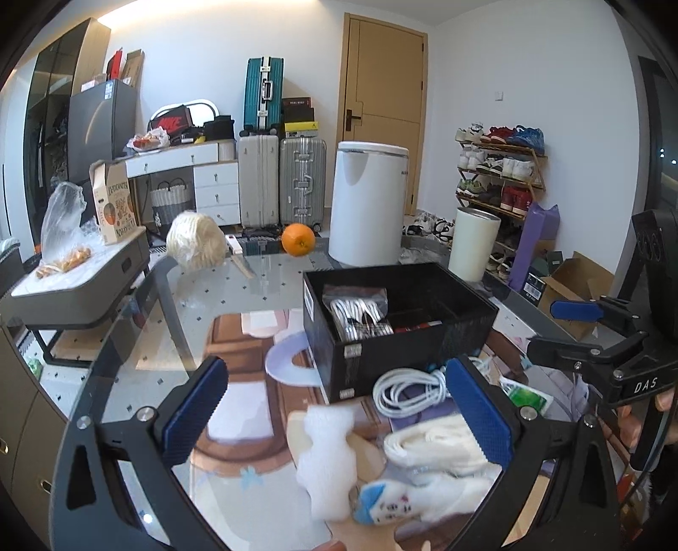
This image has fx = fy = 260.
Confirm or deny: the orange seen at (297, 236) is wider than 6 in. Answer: no
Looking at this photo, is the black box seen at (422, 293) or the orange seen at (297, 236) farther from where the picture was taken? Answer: the orange
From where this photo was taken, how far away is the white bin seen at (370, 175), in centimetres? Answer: 40.5 cm
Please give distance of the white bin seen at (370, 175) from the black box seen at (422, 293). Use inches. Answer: 8.3 in
